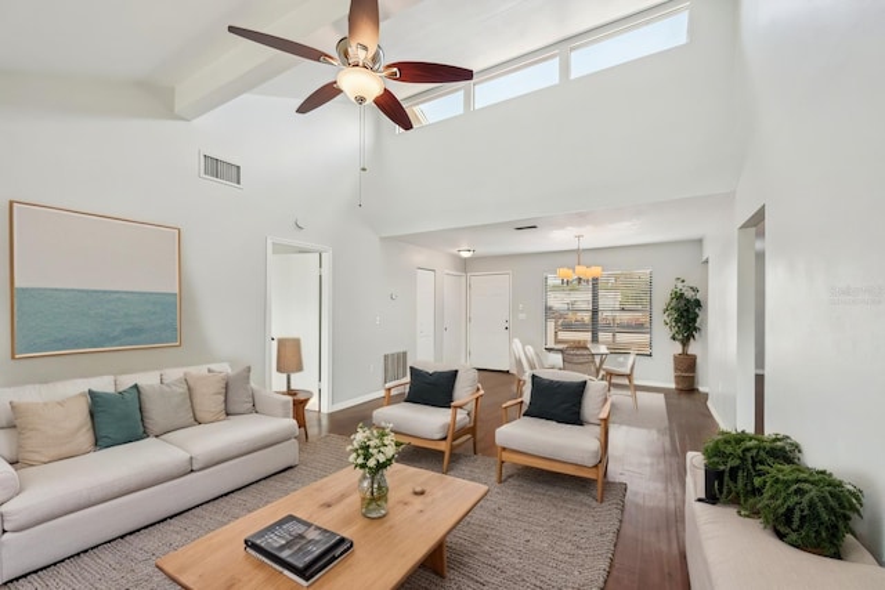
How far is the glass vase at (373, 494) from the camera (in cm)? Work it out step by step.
Edges: (372, 472), (375, 519)
True size: about 23.2 cm
Size in the image = sqrt((375 - 372)^2 + (519 - 472)^2) = 47 px
Focal length: about 400 px
Depth = focal length * true size / size in the image = 400 * 23.2 / 47 = 197.4 cm
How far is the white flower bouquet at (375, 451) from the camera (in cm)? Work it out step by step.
Edges: (347, 446), (403, 446)
True size: about 27.4 cm
Size in the image = 403 - 347 = 56 px
Depth = focal length * true size / size in the image = 400 * 27.4 / 56 = 195.7 cm
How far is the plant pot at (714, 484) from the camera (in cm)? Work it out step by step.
Edges: (713, 467), (713, 504)
True size: about 17.1 cm
Size in the image = 504 - 467 = 37 px
Depth = focal length * true size / size in the image = 400 * 17.1 / 37 = 184.9 cm
